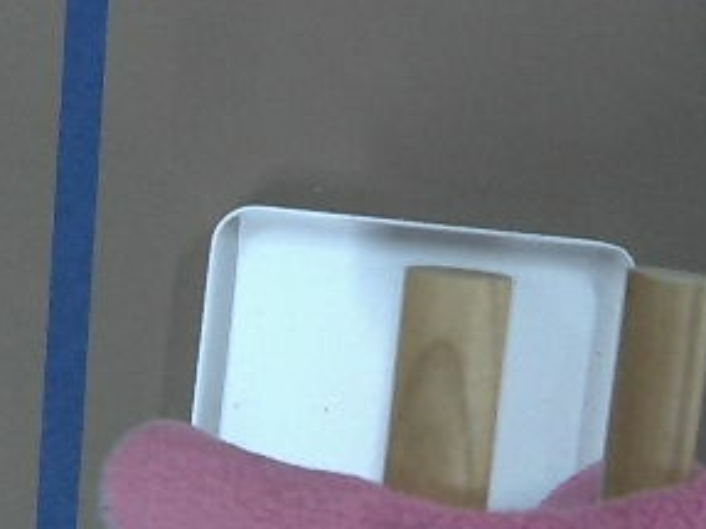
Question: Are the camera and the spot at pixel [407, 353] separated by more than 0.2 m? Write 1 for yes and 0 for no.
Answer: 0

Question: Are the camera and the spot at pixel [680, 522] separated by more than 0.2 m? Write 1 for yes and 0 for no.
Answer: 0

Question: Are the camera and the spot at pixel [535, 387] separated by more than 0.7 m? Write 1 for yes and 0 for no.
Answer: 0

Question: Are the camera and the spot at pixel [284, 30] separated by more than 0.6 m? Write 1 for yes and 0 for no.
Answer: 0

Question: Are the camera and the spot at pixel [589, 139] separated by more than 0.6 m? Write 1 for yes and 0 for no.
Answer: 0

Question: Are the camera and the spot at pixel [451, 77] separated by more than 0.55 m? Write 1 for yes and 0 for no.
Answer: 0

